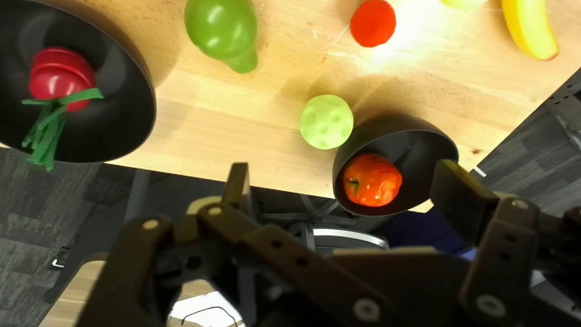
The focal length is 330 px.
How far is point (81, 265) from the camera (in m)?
0.916
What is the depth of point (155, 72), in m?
0.364
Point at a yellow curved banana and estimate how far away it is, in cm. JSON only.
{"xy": [519, 14], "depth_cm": 34.0}
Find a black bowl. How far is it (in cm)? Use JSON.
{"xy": [412, 144], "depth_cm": 49.2}
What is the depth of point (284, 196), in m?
1.902
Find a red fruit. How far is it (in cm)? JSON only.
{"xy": [372, 177], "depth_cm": 44.9}
